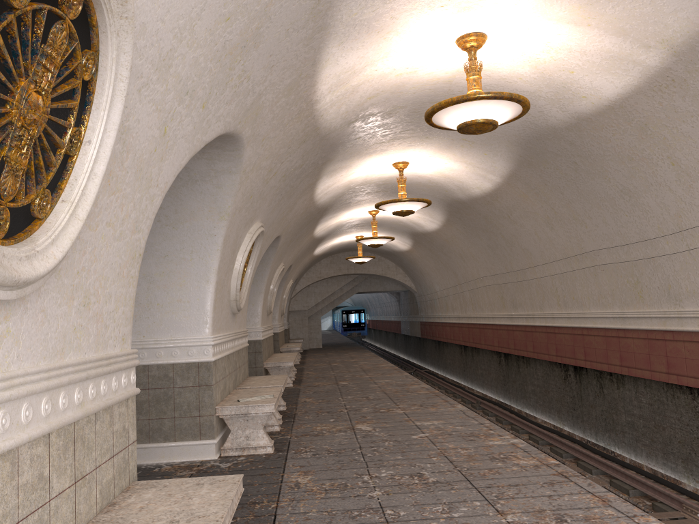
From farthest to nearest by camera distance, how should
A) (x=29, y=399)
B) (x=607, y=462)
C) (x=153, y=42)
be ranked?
(x=607, y=462), (x=153, y=42), (x=29, y=399)

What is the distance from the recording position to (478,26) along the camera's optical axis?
5688 mm

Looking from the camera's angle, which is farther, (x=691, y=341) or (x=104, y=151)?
(x=691, y=341)

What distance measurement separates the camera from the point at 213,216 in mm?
5944

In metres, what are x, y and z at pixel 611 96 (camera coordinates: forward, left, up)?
(6.46, -2.79, 1.77)

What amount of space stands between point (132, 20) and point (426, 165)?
8950mm

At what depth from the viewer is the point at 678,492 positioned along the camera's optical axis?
7.49 meters

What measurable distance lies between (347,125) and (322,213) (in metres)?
5.61

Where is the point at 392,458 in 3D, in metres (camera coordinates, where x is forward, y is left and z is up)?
(5.73, -0.40, -1.86)

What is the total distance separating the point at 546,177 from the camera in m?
9.15

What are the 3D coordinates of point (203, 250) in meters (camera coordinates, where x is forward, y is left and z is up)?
(6.12, 1.47, 0.11)

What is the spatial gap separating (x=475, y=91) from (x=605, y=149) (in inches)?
99.4

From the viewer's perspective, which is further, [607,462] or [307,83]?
[607,462]

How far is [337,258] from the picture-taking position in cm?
2498

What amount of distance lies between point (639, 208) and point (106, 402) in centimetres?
693

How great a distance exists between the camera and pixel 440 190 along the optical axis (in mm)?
12454

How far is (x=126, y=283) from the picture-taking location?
131 inches

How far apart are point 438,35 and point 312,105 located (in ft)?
4.53

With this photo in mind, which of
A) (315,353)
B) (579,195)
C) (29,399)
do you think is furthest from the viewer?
(315,353)

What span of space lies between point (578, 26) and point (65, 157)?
4805 millimetres

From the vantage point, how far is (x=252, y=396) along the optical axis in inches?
272

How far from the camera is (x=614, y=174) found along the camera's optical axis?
771 centimetres

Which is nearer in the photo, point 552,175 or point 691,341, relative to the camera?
point 691,341
